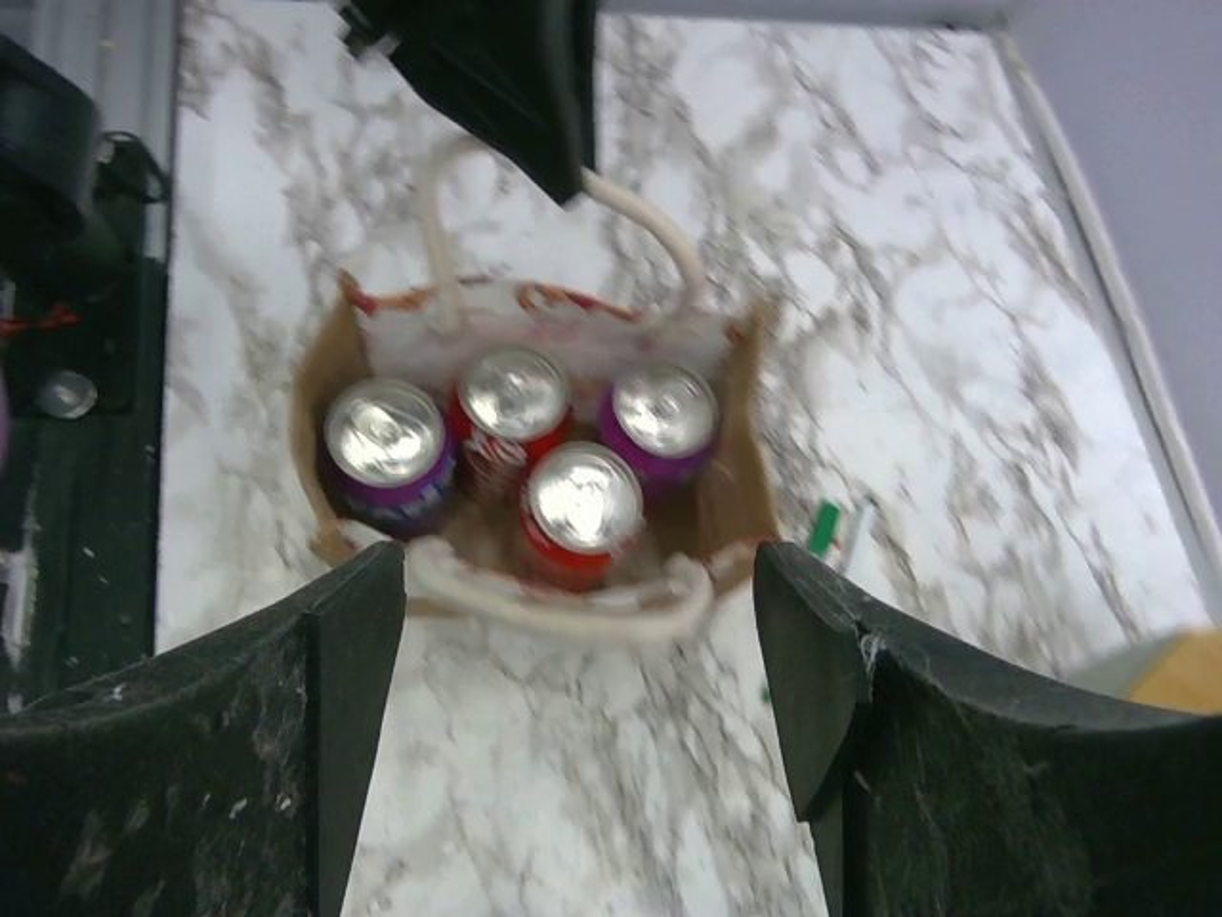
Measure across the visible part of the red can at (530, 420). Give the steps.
True span ≈ 6.0 cm
Edge pixels: (454, 431), (572, 414)
Span in the image = √((572 - 454)² + (431 - 414)²) = 119 px
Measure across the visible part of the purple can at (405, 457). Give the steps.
True span ≈ 5.7 cm
Edge pixels: (331, 457), (453, 457)
Span in the image = 453 - 331 = 122 px
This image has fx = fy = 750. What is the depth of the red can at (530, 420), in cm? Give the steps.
Depth = focal length × true span / span in the image = 750 × 6.0 / 119 = 37.8 cm
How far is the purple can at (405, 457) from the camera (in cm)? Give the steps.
Depth = focal length × true span / span in the image = 750 × 5.7 / 122 = 35.0 cm
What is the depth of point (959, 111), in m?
0.67
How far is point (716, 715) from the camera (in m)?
0.46
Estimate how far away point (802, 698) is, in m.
0.11
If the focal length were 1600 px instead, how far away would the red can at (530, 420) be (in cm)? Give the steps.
Depth = focal length × true span / span in the image = 1600 × 6.0 / 119 = 80.7 cm
